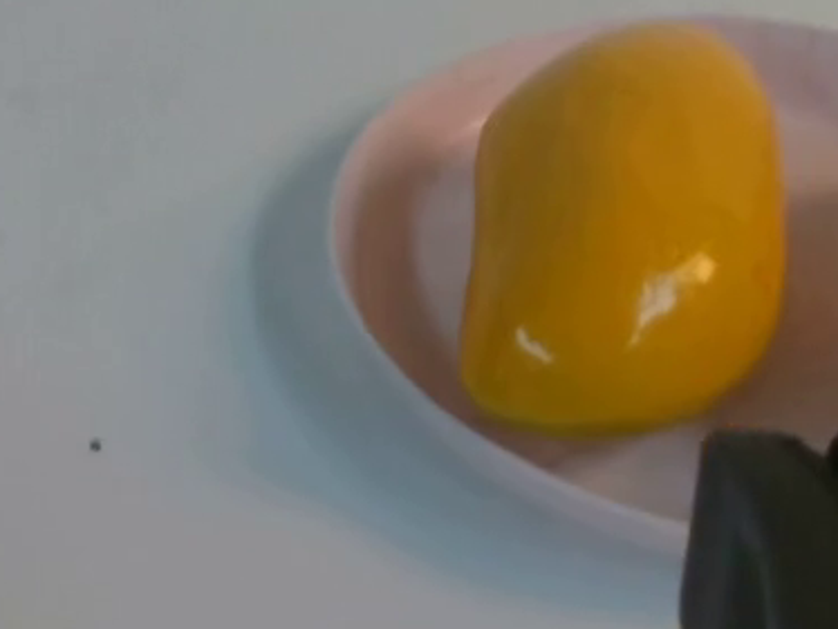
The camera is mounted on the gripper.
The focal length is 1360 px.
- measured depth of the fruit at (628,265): 25cm
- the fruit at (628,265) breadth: 6cm
